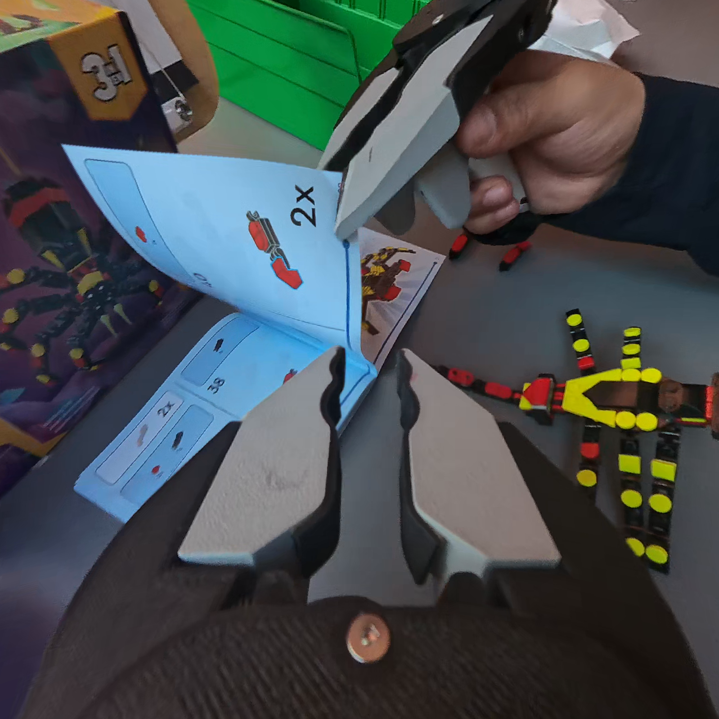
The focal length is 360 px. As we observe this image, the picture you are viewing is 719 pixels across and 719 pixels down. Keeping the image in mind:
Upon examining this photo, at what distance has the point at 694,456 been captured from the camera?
202 millimetres

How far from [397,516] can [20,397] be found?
186 mm

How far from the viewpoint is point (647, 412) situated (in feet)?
0.531

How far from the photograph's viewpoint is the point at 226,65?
397mm

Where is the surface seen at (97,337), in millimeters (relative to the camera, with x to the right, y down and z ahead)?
(-137, -10, 197)

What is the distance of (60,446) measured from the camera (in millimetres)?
197

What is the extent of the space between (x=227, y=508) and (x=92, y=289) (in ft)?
0.551

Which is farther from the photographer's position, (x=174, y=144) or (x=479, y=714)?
(x=174, y=144)

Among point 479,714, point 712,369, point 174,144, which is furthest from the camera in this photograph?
point 712,369

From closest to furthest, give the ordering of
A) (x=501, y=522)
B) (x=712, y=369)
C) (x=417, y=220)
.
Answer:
1. (x=501, y=522)
2. (x=712, y=369)
3. (x=417, y=220)

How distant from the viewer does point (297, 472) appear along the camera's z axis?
79mm

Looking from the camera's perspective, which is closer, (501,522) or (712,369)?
(501,522)

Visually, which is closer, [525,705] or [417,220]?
[525,705]

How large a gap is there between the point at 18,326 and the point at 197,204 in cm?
9.4

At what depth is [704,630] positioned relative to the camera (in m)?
0.152

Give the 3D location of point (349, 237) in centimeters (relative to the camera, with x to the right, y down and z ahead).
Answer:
(-0.4, -4.8, 14.9)

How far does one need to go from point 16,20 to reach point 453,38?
165 mm

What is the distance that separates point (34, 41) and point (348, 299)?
13.9 cm

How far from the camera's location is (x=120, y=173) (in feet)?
0.502

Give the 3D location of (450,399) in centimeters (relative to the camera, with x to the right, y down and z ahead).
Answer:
(2.6, 1.2, 10.1)

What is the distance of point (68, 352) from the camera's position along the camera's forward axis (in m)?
0.185

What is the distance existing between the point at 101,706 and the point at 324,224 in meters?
0.143

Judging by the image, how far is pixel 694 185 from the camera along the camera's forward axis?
0.210m
